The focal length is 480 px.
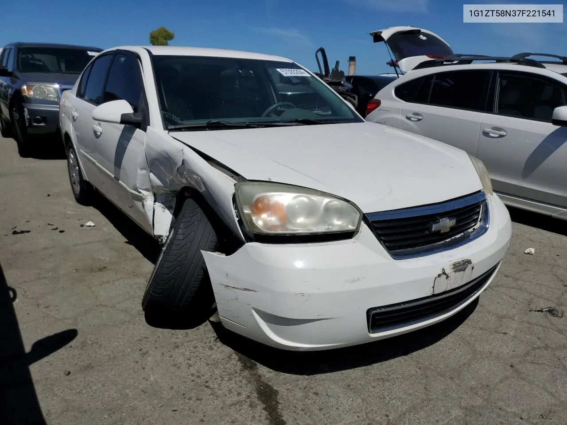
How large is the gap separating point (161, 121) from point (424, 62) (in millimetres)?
4016

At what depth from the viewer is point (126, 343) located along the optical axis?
8.30 ft

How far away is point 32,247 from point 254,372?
248 centimetres

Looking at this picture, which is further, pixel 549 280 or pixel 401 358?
pixel 549 280

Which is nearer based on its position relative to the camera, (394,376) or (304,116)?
(394,376)

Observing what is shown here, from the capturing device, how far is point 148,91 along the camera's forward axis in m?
2.96

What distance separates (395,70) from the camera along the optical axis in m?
6.68

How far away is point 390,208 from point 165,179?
1.28m

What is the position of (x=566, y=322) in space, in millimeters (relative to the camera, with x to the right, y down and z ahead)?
(1680, 653, 2818)

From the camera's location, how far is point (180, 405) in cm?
209

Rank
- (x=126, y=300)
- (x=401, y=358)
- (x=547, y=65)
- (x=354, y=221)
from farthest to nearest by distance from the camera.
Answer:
1. (x=547, y=65)
2. (x=126, y=300)
3. (x=401, y=358)
4. (x=354, y=221)

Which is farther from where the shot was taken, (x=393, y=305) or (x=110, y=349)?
(x=110, y=349)

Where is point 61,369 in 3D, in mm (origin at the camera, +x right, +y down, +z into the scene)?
(-1082, 765, 2314)

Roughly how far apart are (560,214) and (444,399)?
109 inches

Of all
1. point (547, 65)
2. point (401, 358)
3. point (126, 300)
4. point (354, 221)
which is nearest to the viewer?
point (354, 221)

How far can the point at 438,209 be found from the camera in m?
2.19

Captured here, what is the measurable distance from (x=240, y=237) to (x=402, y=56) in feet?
15.9

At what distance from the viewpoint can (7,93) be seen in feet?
24.5

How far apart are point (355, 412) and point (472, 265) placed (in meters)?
0.87

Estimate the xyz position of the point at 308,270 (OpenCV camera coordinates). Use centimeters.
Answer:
(10, 23, 189)

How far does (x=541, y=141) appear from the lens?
13.9 feet

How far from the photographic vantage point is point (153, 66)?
3129mm

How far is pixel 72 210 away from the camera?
4801 millimetres
